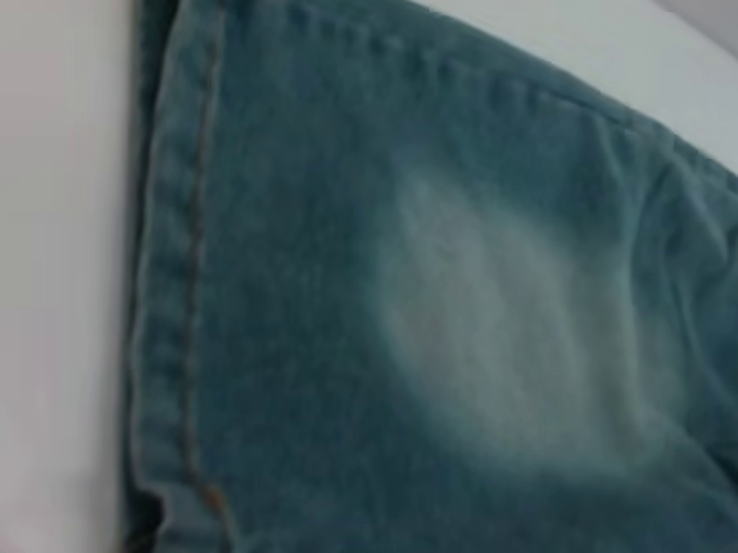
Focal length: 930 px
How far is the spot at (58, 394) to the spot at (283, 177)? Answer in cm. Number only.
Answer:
9.4
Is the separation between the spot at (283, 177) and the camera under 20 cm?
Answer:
nope
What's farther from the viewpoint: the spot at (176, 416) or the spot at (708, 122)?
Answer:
spot at (708, 122)
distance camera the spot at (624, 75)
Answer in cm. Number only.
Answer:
44.8
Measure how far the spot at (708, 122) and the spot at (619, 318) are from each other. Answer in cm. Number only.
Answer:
17.5
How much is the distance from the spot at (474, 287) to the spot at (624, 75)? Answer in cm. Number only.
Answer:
18.6
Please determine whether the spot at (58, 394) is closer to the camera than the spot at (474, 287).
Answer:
yep
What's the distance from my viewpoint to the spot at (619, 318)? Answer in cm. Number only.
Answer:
37.8
